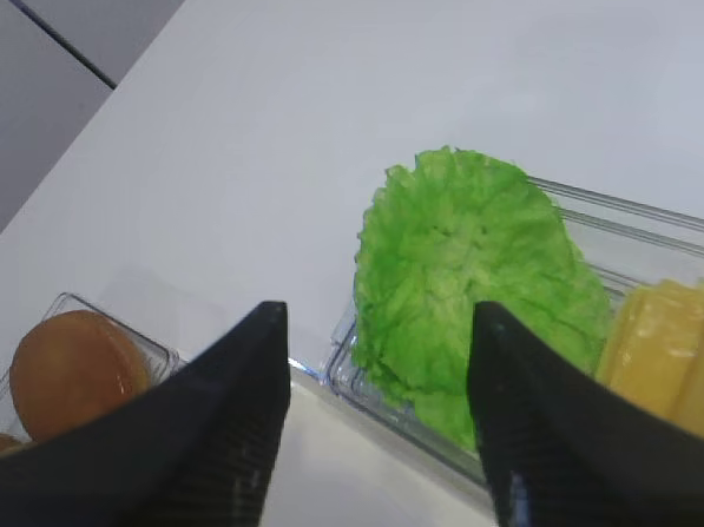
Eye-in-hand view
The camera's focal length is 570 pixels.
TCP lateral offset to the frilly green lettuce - Right by 0.046 meters.
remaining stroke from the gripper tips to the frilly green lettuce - 0.151 meters.
